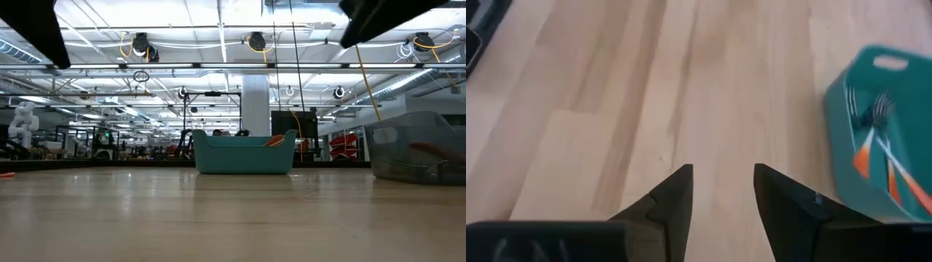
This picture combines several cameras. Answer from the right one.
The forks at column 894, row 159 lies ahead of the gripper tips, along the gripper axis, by 0.178 metres.
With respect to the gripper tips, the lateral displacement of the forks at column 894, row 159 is 0.239 metres to the right.
